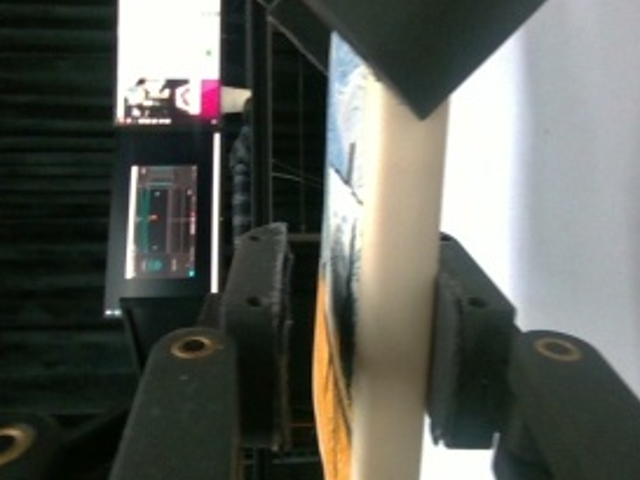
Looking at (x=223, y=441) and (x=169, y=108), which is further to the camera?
(x=169, y=108)

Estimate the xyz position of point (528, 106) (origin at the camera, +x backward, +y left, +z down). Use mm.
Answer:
(-209, -84, -54)

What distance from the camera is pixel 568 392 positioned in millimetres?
66

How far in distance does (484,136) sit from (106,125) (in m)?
1.909

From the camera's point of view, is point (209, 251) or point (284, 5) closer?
point (284, 5)

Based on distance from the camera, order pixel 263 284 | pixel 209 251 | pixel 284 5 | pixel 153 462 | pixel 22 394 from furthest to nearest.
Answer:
pixel 22 394 > pixel 209 251 > pixel 284 5 > pixel 263 284 > pixel 153 462

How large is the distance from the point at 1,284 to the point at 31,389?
396mm

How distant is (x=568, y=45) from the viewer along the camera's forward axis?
0.183 meters

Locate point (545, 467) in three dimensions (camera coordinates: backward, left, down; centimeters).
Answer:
(-6.6, -2.9, 2.9)

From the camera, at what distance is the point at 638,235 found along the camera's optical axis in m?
0.153

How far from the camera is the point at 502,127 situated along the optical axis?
0.229 meters

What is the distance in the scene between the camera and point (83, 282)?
181.5 centimetres

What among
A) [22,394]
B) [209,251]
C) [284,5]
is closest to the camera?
[284,5]

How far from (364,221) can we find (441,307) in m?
0.027

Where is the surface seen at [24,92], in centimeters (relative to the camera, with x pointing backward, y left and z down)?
(-188.5, 113.0, -56.5)

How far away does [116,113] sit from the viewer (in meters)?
1.616

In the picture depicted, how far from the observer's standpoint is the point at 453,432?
0.268 ft

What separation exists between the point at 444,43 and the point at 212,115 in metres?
1.639

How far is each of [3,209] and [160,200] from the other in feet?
2.296

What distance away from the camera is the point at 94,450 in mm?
66

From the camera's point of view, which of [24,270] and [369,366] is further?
[24,270]

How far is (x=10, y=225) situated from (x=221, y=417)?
2.094 meters

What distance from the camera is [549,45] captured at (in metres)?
0.194
